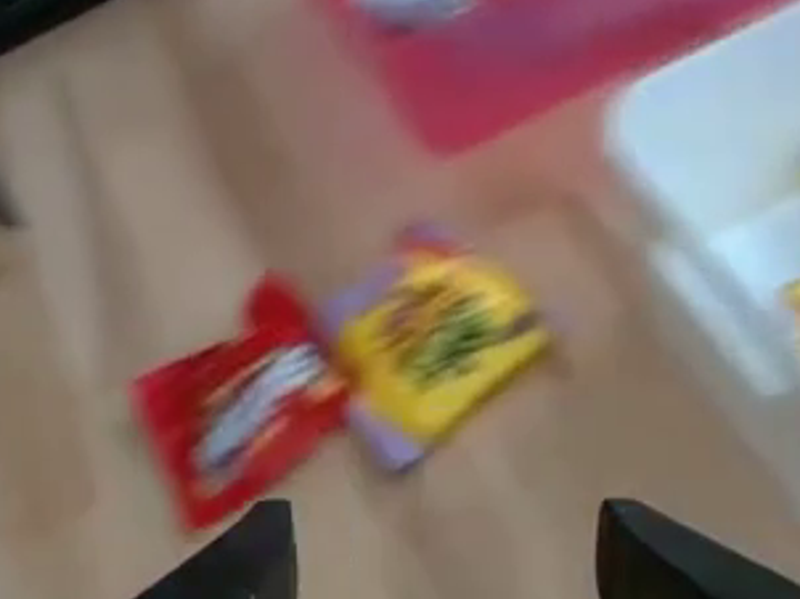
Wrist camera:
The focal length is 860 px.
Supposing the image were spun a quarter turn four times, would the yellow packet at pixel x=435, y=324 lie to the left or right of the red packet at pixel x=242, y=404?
Right
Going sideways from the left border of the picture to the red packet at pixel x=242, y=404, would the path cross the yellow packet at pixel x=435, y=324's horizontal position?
No
